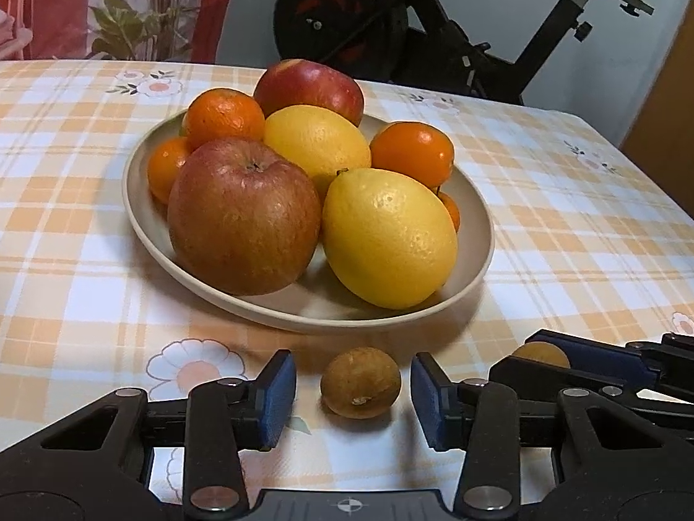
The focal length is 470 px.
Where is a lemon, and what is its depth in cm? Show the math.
Location: (389, 236)
Endpoints: (322, 220), (456, 258)
Apparent span = sqrt((456 - 322)**2 + (258 - 220)**2) = 139 px
True span ~ 5.9 cm
Depth = focal length * true span / apparent span = 470 * 5.9 / 139 = 19.9 cm
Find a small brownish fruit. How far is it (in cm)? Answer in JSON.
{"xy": [361, 381], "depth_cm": 14.8}
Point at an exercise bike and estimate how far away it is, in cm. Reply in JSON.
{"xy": [341, 10], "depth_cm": 122.0}
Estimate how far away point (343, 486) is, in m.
0.147
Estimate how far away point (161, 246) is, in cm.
19.3
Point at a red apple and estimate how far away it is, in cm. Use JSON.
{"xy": [244, 211], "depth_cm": 16.8}
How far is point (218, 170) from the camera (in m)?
0.169
